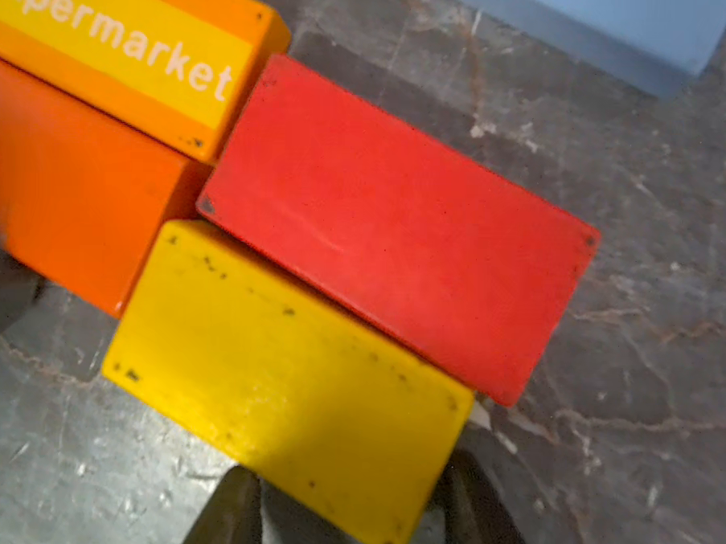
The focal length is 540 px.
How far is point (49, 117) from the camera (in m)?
0.10
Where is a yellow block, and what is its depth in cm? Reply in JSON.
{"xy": [284, 386], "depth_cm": 9.0}
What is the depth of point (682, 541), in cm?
9.1
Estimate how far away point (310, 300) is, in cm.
9.0
